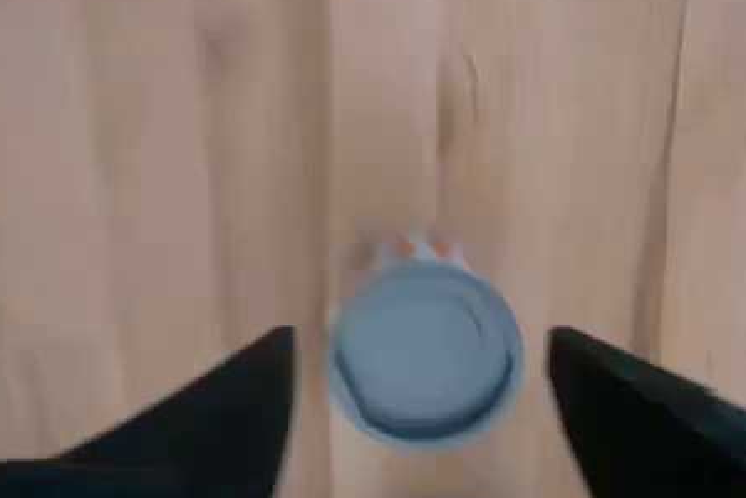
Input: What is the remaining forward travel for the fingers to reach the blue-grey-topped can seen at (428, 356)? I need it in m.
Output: Something like 0.061 metres.
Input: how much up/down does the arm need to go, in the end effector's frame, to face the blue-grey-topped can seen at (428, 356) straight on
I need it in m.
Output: It's 0.039 metres down.
